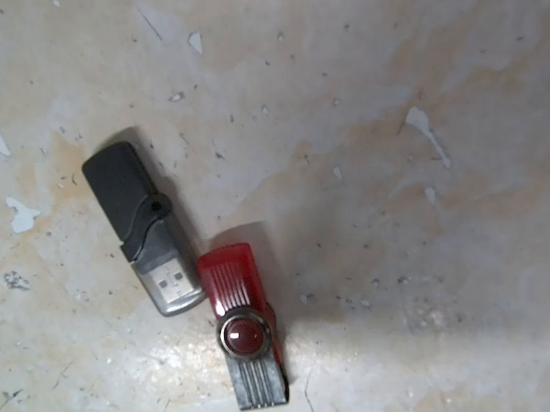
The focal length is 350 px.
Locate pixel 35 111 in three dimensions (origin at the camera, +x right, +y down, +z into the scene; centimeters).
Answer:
(-7.9, -2.9, 11.9)

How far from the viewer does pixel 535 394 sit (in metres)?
0.118

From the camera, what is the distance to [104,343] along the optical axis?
12.8 centimetres

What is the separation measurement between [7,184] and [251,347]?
10.0 centimetres

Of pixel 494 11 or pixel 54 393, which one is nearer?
pixel 494 11

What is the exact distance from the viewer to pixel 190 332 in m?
0.125

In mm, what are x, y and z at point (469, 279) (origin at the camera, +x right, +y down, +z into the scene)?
(64, 23, 115)

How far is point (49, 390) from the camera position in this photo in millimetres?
132

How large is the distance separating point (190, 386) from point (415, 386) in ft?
0.271

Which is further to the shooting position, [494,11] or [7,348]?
[7,348]

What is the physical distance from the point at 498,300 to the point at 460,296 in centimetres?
1.3

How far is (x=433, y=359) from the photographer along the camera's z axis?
11.9cm

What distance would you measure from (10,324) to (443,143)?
0.165 meters

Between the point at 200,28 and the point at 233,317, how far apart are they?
0.084 m

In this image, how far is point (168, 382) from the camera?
12.8 centimetres

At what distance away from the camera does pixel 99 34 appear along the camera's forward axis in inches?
4.52

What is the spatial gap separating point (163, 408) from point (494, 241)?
131 mm

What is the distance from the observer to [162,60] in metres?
0.114

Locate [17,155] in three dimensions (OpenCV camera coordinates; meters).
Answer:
(-0.088, -0.016, 0.122)

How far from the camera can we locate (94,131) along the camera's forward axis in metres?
0.119
